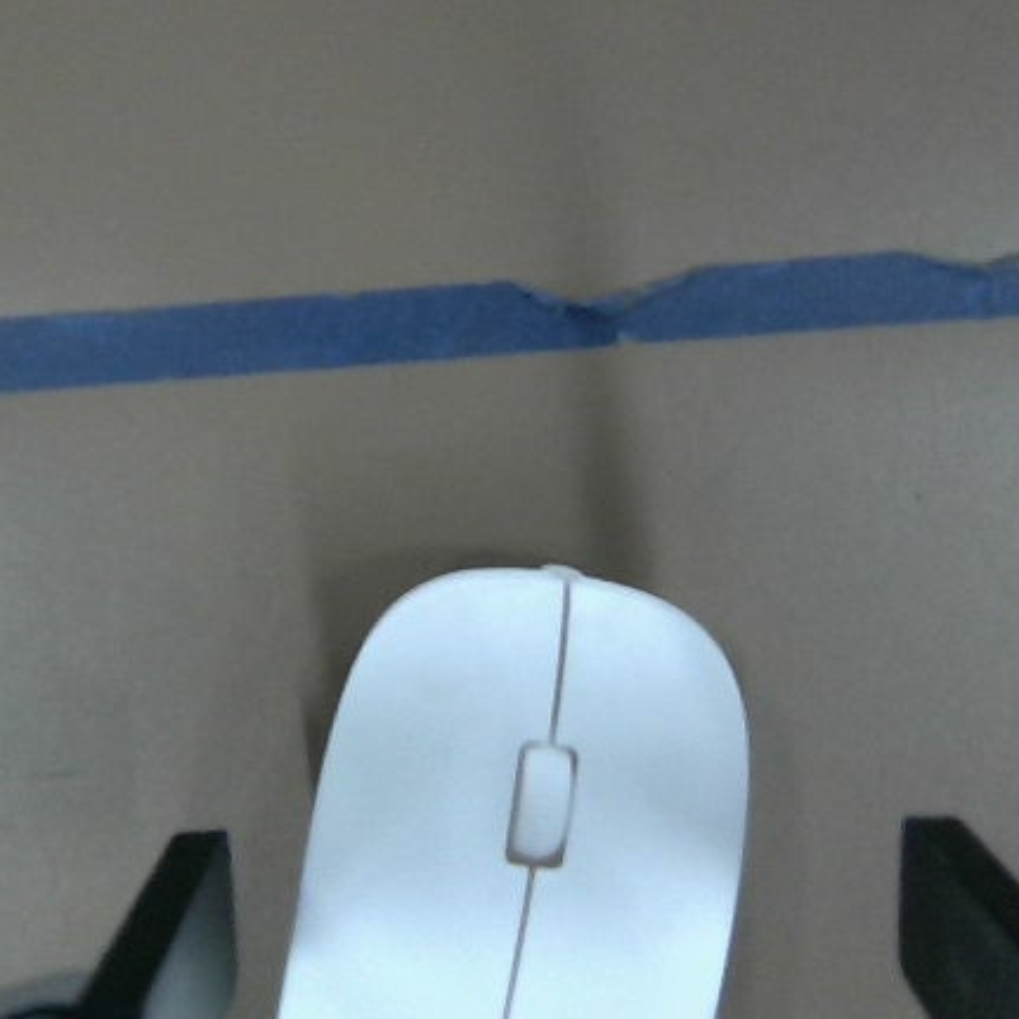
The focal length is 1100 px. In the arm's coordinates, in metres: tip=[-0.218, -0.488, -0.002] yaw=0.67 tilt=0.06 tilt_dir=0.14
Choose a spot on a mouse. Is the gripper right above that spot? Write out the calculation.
Mouse: pixel (521, 828)
Spot straight below the gripper: (558, 847)
Offset right in the image ≈ -0.007 m
Offset up in the image ≈ 0.013 m
Image right, in the arm's axes = (cos(yaw), sin(yaw)) = (cos(0.67), sin(0.67)) = (0.784, 0.621)
Image up, in the arm's axes = (-sin(yaw), cos(yaw)) = (-0.621, 0.784)
Move = offset right · image right + offset up · image up = -0.007 · (0.784, 0.621) + 0.013 · (-0.621, 0.784) = (-0.014, 0.006) m
Target = tip + move = (-0.218, -0.488) + (-0.014, 0.006) = (-0.232, -0.482) m
Distance to move = √((-0.014)² + 0.006²) = 0.015 m
Lined up (within 0.02 m)? 0.015 < 0.02, so yes
